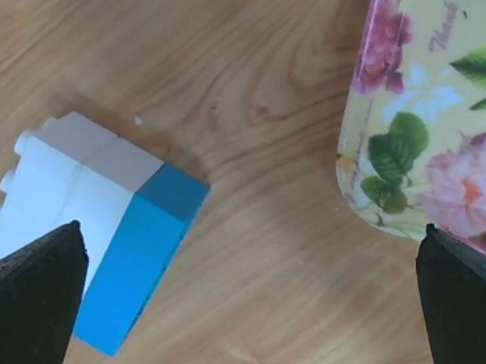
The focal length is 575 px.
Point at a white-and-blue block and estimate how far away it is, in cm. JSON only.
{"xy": [109, 219], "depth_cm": 18.6}
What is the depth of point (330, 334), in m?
0.224
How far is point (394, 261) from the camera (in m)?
0.208
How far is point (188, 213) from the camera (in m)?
0.188
